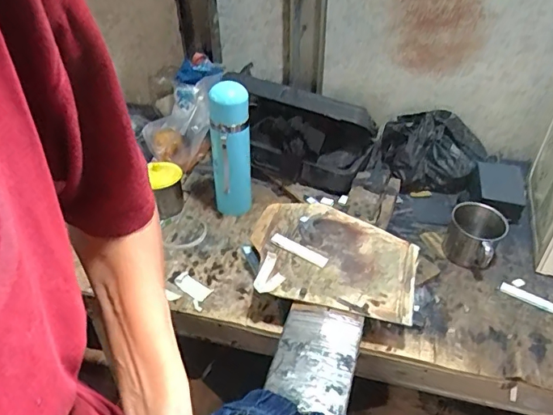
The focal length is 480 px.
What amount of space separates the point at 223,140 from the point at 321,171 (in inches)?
7.73

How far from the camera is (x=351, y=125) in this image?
813 millimetres

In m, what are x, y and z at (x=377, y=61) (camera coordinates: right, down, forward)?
(0.207, -0.301, 0.981)

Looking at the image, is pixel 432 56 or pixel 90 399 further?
pixel 432 56

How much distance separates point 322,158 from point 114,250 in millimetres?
505

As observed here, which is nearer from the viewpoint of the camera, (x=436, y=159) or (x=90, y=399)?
(x=90, y=399)

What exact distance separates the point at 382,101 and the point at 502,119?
9.72 inches

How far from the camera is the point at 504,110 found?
0.95m

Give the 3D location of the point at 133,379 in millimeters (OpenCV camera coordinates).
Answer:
(-113, 136, 378)

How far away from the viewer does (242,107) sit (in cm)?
72.9

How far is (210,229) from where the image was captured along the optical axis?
2.707 feet

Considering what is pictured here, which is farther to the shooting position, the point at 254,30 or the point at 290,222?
the point at 254,30

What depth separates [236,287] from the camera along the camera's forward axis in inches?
28.45

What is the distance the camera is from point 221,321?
2.240ft

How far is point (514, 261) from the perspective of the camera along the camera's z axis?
0.77 meters

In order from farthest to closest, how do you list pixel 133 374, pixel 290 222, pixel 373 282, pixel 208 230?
pixel 208 230
pixel 290 222
pixel 373 282
pixel 133 374

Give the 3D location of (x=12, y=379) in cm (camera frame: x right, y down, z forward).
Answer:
(-14.4, 9.4, 26.0)

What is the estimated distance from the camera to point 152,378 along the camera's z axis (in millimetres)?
368

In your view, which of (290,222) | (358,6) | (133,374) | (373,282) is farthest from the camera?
(358,6)

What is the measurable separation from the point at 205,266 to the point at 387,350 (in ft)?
0.99

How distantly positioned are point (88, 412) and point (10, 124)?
10.55 inches

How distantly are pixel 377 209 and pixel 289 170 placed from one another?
18.2 cm

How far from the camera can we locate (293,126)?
83.7cm
